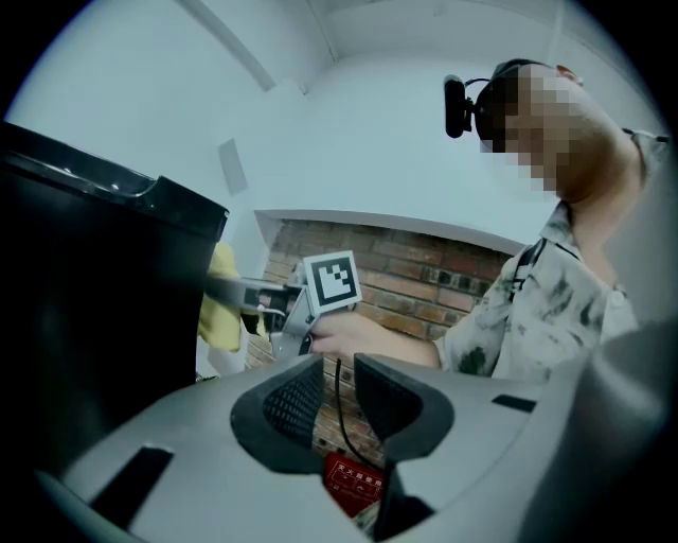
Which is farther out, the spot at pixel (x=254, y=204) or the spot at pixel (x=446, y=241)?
spot at pixel (x=254, y=204)
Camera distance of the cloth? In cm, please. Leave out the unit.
16.8
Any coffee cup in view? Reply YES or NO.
NO
